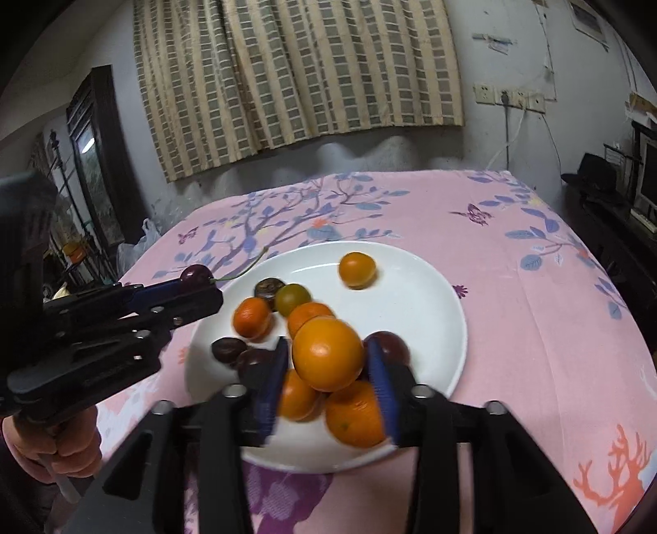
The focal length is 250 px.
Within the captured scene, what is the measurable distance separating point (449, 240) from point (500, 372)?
8.11 inches

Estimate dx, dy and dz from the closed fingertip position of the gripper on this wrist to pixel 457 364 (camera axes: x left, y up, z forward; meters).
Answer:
(-0.087, -0.022, 0.023)

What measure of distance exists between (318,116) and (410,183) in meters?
0.604

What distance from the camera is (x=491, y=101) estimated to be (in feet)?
2.133

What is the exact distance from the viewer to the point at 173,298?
127 millimetres

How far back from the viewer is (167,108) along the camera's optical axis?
0.810 meters

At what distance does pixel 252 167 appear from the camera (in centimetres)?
105.7

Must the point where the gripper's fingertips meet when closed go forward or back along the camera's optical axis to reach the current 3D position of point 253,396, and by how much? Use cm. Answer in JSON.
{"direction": "back", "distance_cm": 5.6}

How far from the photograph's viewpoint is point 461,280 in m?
0.253

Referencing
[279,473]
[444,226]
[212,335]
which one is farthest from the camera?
[444,226]

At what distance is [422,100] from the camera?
66.2 centimetres

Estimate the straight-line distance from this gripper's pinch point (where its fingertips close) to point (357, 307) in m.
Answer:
0.132

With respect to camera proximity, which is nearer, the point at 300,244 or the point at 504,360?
the point at 504,360

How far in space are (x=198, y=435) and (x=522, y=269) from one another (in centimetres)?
32.0

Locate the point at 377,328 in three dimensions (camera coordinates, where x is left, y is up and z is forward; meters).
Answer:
(-0.044, -0.045, 0.231)

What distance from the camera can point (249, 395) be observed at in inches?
2.84

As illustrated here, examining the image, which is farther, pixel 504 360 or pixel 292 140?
pixel 292 140

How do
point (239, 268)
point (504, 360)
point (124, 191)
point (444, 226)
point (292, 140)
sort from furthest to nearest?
point (124, 191) > point (292, 140) > point (239, 268) > point (444, 226) > point (504, 360)

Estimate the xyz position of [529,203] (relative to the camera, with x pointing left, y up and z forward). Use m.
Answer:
(-0.349, 0.134, 0.328)

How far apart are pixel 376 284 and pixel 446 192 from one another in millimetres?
299

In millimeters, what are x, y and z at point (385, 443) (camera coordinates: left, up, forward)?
(-33, -96, 124)

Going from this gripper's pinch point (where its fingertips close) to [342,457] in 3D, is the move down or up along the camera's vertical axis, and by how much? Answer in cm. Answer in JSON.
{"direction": "down", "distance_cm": 7.1}

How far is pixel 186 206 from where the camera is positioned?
1.154m

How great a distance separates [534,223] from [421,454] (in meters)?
0.393

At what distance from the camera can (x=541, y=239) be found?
9.90 inches

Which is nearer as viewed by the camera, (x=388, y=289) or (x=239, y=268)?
(x=388, y=289)

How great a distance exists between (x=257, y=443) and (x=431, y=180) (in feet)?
1.819
